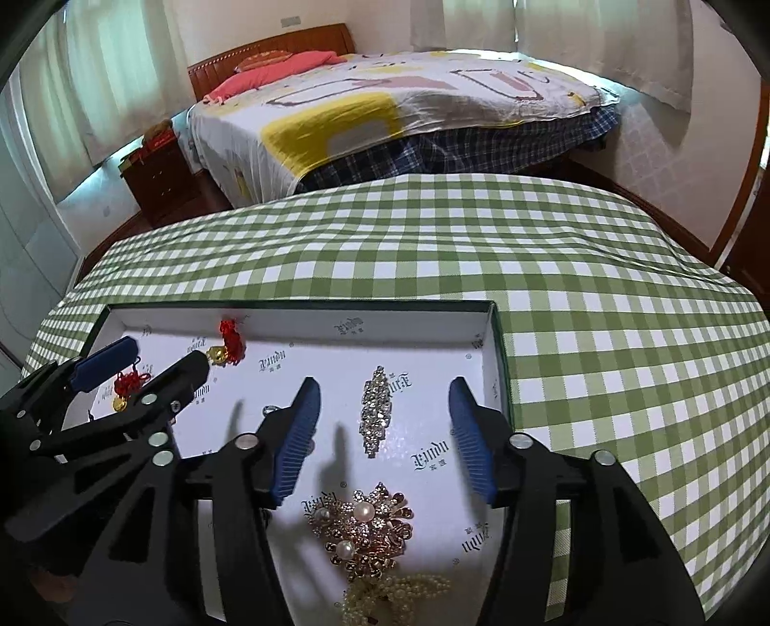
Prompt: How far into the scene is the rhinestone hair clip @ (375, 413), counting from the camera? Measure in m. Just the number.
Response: 0.148

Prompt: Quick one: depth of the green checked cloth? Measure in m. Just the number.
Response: 0.144

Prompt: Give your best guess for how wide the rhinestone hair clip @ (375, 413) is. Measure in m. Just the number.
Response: 0.015

